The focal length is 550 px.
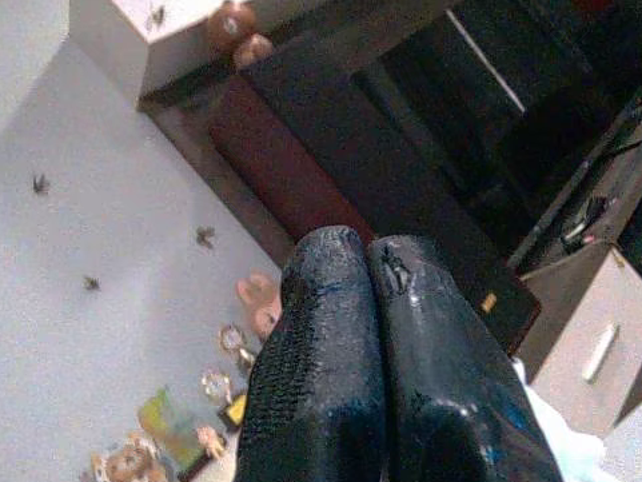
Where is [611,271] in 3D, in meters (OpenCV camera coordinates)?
(0.734, 0.077, 1.370)

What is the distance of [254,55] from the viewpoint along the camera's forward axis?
3.970ft

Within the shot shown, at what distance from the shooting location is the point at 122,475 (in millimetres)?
1098

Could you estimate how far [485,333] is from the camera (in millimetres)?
70

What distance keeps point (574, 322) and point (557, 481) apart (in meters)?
1.34

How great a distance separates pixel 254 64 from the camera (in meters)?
1.15

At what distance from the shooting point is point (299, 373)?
6.2 cm

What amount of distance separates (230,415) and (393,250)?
116.3 cm

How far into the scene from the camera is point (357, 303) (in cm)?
7.1

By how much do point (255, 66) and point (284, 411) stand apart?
1.16 m

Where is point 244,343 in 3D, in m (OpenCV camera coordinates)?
(-0.179, 0.240, 1.277)

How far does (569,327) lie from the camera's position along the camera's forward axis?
49.11 inches

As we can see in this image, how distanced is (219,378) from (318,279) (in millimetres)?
1195

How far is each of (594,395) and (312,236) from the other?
1.33m

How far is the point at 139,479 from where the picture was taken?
1094 mm

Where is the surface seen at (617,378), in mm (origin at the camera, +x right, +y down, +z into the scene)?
(685, 318, 1266)

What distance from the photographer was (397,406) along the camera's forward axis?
0.06m

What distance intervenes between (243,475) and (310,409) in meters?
0.01
